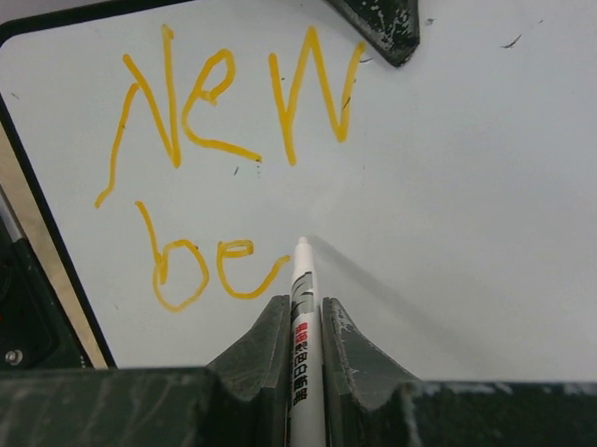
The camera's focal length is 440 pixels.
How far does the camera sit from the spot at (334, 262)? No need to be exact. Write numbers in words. Twenty centimetres
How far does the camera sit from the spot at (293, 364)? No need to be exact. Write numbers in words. Eight centimetres
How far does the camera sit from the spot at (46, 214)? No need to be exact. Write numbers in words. Twenty-one centimetres
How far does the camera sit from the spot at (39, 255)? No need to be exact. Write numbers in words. Forty-three centimetres
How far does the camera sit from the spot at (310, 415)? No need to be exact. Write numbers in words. Eight centimetres
